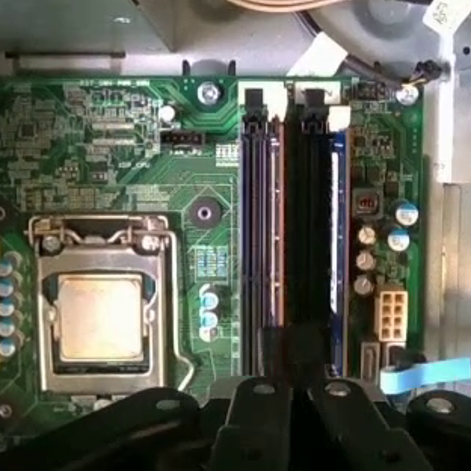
The motherboard near (14,252) should sit in the middle of the final image. Adding canvas is not allowed, only trimming: which side, right or left?

Right

From the middle of the image, which direction, left or right, should a sideways sweep go so that it meets the CPU socket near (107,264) on its way to the border?

Left

